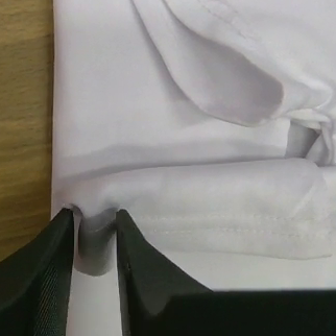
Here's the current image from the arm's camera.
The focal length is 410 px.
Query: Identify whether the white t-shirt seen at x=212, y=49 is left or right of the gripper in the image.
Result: right
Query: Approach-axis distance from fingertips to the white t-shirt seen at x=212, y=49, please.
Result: about 0.057m
